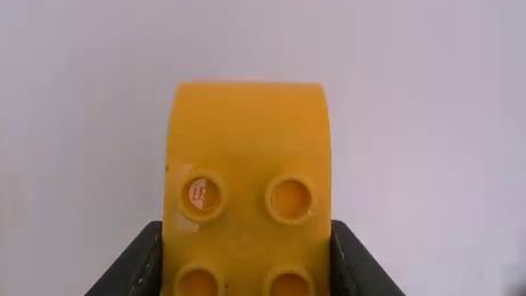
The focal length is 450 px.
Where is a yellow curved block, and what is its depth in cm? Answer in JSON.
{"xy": [247, 204], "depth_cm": 8.6}
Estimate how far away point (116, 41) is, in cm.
28.2
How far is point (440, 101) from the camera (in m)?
0.260
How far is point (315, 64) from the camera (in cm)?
27.0
